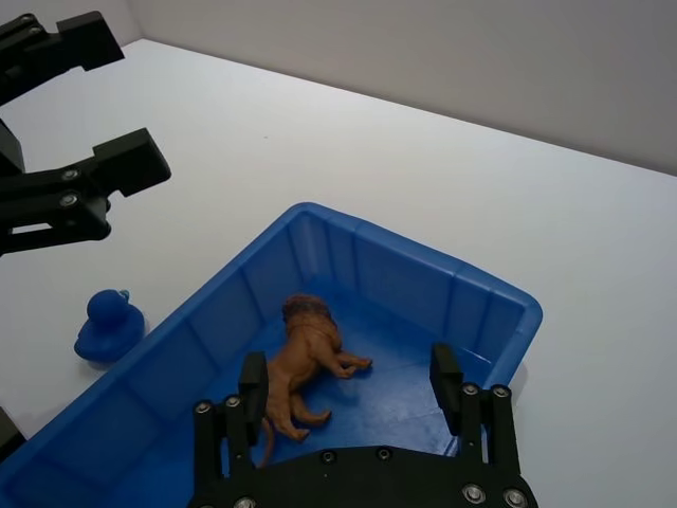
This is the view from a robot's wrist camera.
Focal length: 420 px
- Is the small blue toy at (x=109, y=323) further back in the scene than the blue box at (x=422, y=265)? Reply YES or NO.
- YES
